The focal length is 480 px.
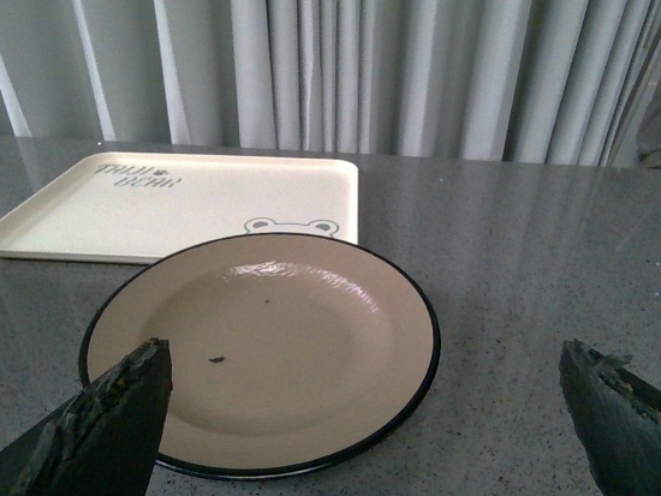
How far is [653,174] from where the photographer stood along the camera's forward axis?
669 millimetres

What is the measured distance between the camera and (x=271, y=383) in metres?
0.314

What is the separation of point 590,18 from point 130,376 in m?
0.712

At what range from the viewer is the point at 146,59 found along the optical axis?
701 millimetres

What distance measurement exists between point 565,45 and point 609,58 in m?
0.061

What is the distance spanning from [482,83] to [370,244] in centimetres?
33.2

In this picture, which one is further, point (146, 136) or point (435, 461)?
point (146, 136)

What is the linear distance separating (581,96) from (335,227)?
403mm

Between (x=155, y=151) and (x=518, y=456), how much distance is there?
2.074 ft

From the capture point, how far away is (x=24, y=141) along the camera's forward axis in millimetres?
748

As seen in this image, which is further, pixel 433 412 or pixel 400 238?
pixel 400 238

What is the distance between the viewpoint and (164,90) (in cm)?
72.3

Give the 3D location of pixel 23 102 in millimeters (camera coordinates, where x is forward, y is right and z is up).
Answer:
(724, -478, 227)

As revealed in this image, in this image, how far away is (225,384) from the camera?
0.314 m

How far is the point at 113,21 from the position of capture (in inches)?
26.09

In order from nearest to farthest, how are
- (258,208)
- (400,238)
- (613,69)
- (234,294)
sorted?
(234,294) → (400,238) → (258,208) → (613,69)

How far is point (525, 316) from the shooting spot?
398 mm

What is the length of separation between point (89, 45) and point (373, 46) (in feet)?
1.321

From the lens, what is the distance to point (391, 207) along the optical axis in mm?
571

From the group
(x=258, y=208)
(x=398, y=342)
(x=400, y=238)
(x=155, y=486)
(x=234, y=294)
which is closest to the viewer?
(x=155, y=486)

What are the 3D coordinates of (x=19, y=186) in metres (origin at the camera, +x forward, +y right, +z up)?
(0.601, -0.401, 0.079)

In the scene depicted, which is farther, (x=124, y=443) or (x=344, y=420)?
(x=344, y=420)

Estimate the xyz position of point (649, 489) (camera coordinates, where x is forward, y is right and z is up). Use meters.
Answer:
(0.077, 0.051, -0.039)
